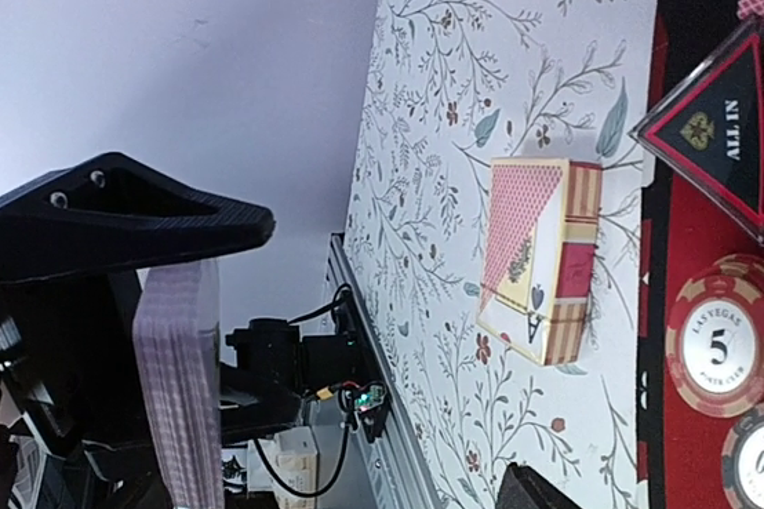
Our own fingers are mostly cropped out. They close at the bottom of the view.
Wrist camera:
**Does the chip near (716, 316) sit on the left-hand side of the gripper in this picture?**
no

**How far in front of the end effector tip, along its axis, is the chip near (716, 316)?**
1.9 centimetres

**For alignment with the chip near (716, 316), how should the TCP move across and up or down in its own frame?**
right by 10.6 centimetres; up by 3.1 centimetres

